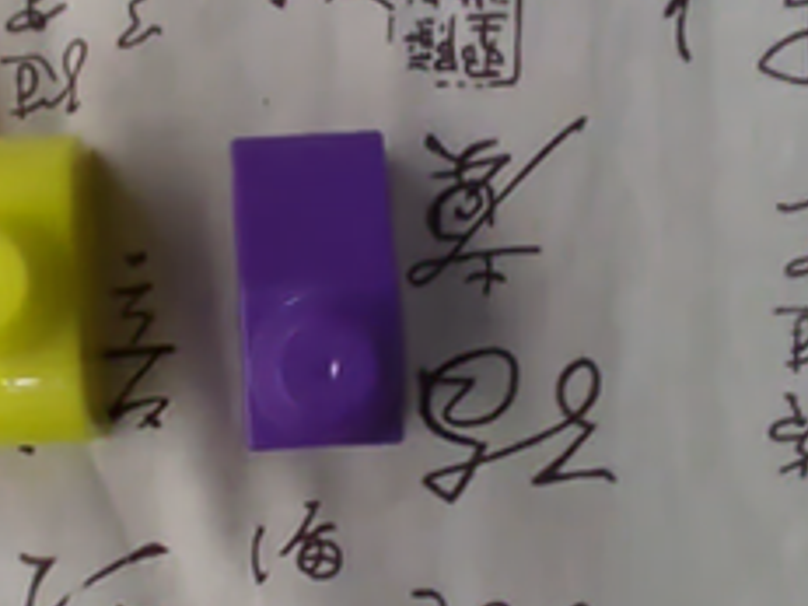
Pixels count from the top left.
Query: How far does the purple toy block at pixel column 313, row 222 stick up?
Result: It stands 54 mm high.
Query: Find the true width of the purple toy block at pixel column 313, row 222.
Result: That'd be about 29 mm.
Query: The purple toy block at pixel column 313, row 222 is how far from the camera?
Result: Close to 305 mm.
